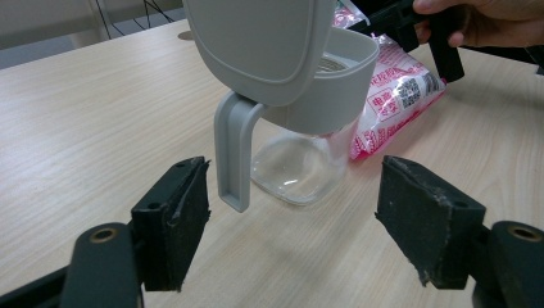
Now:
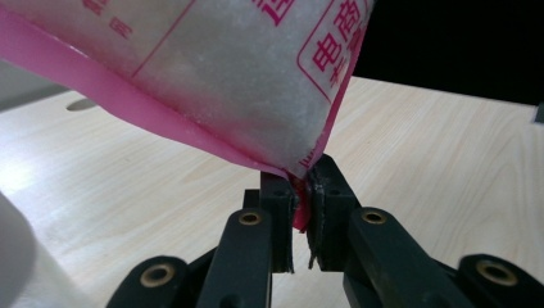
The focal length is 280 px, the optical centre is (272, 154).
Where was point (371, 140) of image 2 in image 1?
hidden
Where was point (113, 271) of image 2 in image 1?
hidden
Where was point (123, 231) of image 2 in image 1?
hidden
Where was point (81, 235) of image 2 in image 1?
hidden
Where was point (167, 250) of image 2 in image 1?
hidden
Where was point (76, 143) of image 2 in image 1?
hidden
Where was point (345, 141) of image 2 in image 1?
hidden
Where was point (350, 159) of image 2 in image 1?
hidden
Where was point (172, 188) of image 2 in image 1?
hidden
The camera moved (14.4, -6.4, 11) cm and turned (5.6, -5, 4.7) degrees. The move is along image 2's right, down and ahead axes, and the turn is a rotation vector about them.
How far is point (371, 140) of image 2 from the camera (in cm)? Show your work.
In image 1: hidden, so can't triangulate
Depth by eye ≈ 24.1 cm
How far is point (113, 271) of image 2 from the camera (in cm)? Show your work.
In image 1: hidden, so can't triangulate
Depth by eye ≈ 15.7 cm
